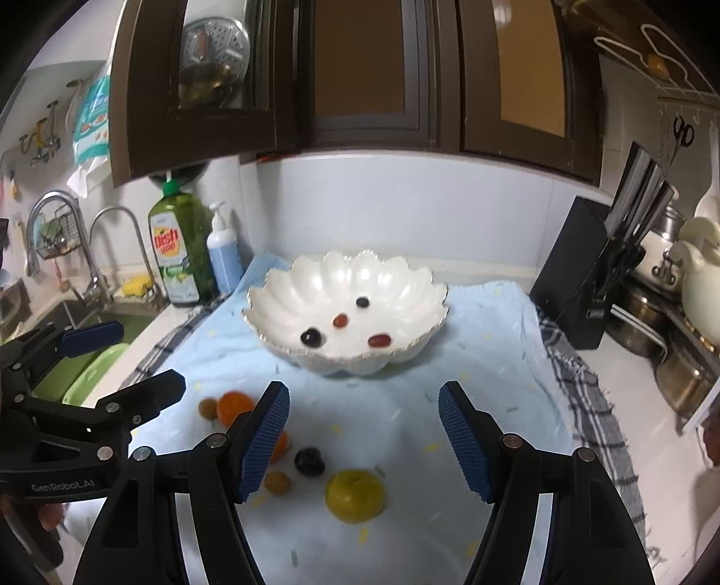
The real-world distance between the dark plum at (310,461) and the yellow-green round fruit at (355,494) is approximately 2.4 inches.
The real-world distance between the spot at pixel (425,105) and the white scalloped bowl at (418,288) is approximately 16.0 inches.
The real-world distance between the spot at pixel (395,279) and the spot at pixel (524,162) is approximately 14.6 inches.
